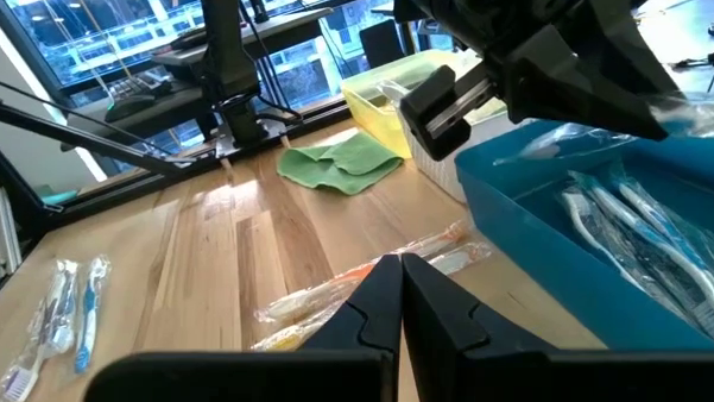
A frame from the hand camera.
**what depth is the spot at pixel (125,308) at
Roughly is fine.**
From the lens, the spot at pixel (125,308) is about 39 cm away.

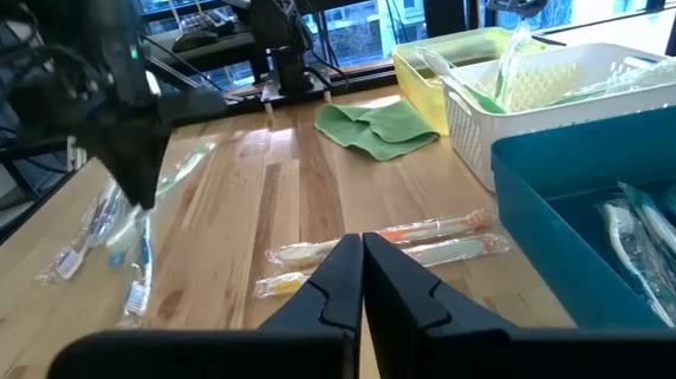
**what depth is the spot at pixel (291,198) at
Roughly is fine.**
From the lens, the spot at pixel (291,198) is about 42 cm away.

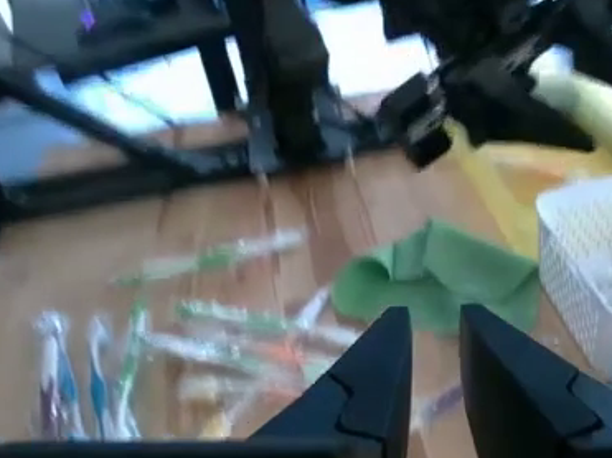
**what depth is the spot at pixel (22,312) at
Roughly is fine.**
From the lens, the spot at pixel (22,312) is about 56 cm away.

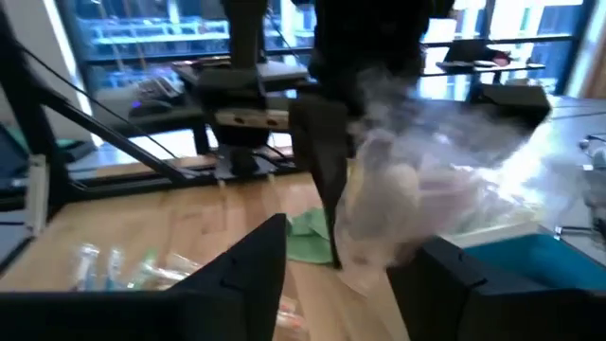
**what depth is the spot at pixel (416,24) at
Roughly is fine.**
From the lens, the spot at pixel (416,24) is about 15 cm away.

